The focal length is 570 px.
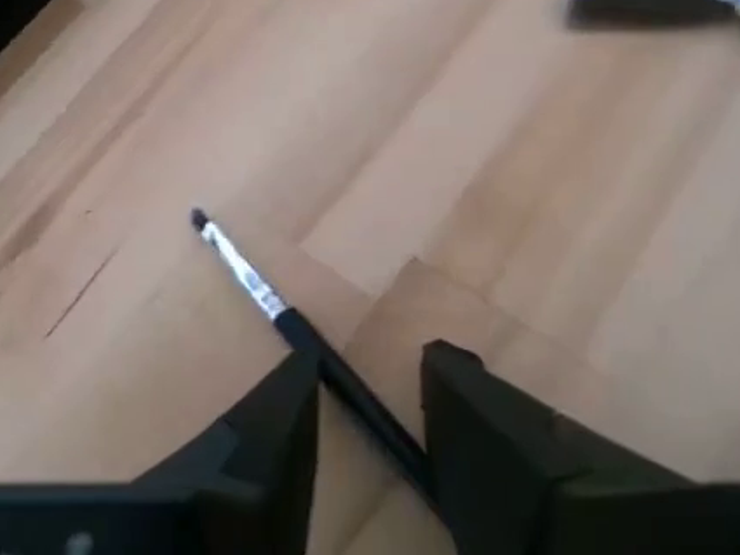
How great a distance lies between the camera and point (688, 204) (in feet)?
0.270

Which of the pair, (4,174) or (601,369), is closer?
(601,369)

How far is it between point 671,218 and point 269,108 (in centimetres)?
6.8

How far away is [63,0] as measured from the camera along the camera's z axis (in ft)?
0.403

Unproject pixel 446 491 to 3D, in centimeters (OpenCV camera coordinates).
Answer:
(1.0, 2.9, 7.9)

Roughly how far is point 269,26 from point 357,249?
2.05 inches

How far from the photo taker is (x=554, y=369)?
0.259 feet

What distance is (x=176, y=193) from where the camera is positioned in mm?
102

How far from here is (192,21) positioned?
113 millimetres

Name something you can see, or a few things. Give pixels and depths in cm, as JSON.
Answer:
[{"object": "thin brush", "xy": [281, 322], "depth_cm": 8.8}]

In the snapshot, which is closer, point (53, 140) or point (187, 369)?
point (187, 369)

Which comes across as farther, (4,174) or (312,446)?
(4,174)

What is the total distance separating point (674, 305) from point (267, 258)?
0.060 meters

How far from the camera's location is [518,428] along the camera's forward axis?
0.223 ft

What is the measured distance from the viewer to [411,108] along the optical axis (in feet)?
0.314

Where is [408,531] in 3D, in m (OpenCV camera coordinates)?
(0.005, 0.035, 0.079)

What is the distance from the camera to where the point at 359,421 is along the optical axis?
8.4 centimetres

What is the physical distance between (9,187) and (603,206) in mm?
112
